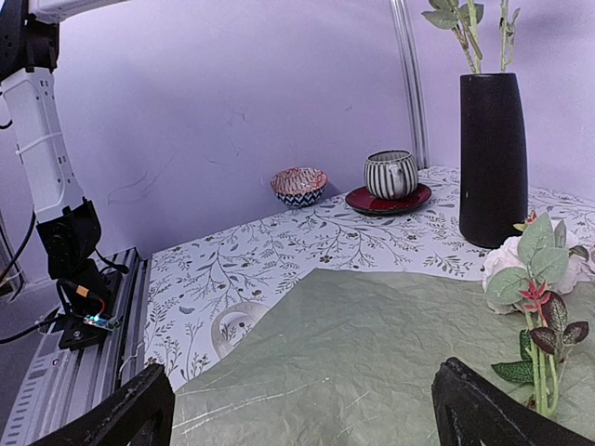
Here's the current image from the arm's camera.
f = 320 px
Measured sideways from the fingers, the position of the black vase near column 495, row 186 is 0.227 m right.
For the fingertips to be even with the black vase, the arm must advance 0.242 m.
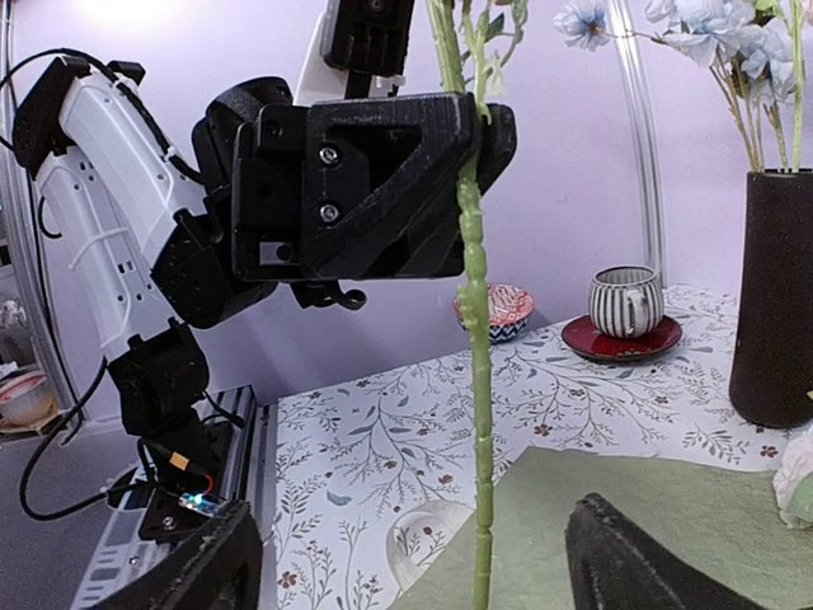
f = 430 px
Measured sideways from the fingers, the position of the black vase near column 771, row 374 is 0.296 m right.
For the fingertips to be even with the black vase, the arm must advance 0.150 m.
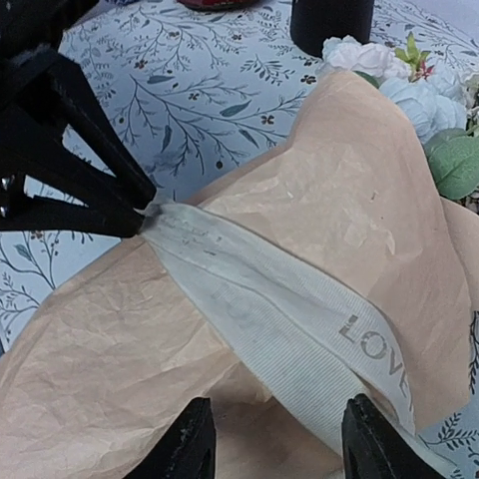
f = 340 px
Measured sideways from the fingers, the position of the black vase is 0.047 m right.
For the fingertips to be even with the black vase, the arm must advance 0.322 m.
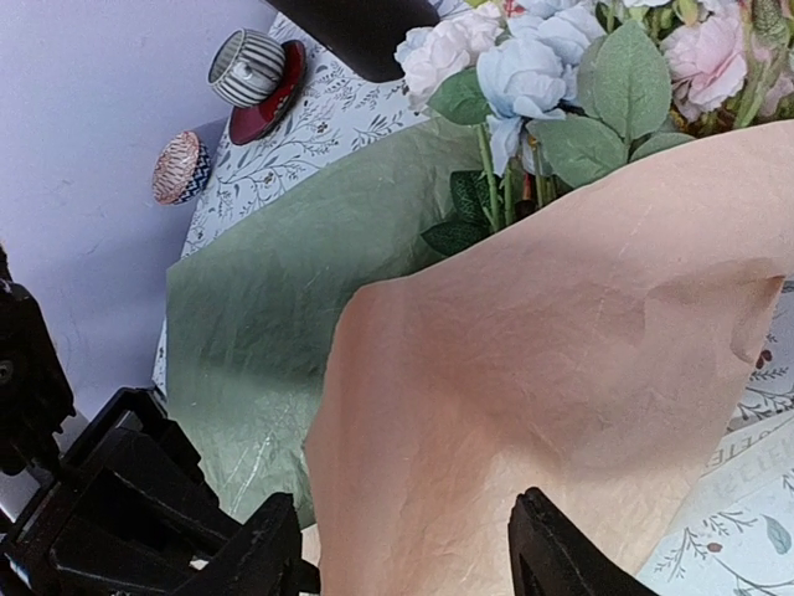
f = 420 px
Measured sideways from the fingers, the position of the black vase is 0.029 m left.
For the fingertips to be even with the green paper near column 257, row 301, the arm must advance 0.213 m.
